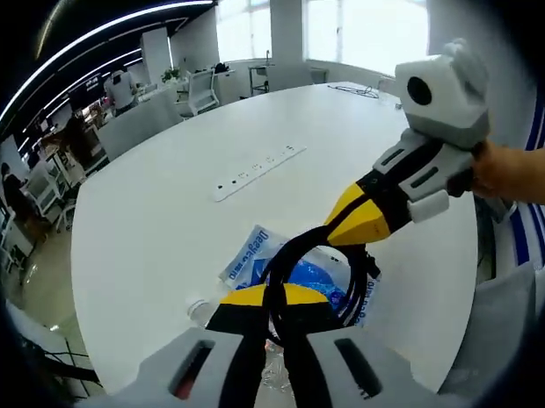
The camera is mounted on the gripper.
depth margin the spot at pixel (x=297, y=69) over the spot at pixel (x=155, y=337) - 45.5 inches
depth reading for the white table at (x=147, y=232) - 12.6 inches
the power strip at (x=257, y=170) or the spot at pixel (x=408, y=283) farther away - The power strip at (x=257, y=170)
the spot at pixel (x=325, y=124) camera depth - 24.9 inches
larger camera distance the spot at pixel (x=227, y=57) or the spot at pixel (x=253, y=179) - The spot at pixel (x=227, y=57)
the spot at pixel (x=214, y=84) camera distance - 98.4 inches
